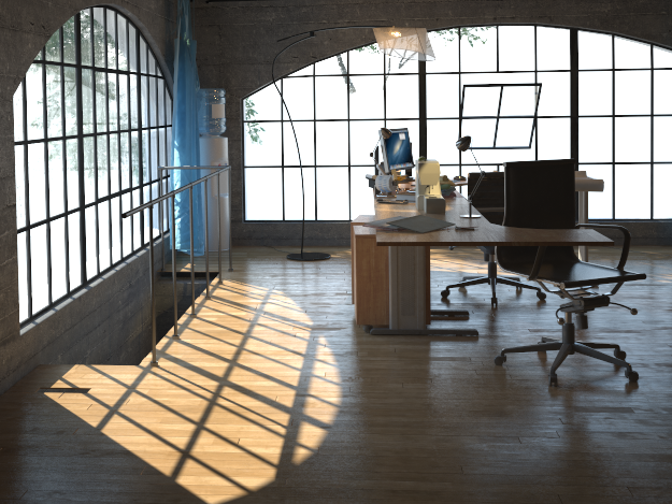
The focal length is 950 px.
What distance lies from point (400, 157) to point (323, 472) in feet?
12.5

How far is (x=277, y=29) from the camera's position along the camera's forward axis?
857 cm

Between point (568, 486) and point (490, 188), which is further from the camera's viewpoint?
point (490, 188)

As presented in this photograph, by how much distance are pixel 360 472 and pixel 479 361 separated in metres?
1.60

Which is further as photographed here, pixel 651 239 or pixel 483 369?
pixel 651 239

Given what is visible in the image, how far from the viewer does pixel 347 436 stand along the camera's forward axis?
386 centimetres

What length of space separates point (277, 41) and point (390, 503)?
18.9 feet

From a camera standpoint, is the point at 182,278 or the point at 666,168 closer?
the point at 182,278

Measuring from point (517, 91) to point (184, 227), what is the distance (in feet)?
43.5

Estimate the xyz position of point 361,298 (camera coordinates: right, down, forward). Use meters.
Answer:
(0.14, 0.26, 5.50)

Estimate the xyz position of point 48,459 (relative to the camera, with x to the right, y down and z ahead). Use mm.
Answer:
(-1079, 776, 3600)

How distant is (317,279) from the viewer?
7.18m

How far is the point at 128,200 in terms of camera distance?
17977mm

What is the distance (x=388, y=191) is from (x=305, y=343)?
115 cm

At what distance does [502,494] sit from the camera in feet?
10.9

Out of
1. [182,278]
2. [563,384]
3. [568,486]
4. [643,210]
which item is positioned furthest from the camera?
[643,210]

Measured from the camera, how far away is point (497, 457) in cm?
366

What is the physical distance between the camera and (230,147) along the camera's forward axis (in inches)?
345

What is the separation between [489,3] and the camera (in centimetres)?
848

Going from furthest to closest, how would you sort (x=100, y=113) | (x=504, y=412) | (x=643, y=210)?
1. (x=100, y=113)
2. (x=643, y=210)
3. (x=504, y=412)

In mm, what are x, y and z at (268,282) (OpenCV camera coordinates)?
(-506, 220, 7096)

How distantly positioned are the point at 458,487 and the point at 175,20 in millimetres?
5914

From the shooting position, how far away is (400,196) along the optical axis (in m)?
5.63
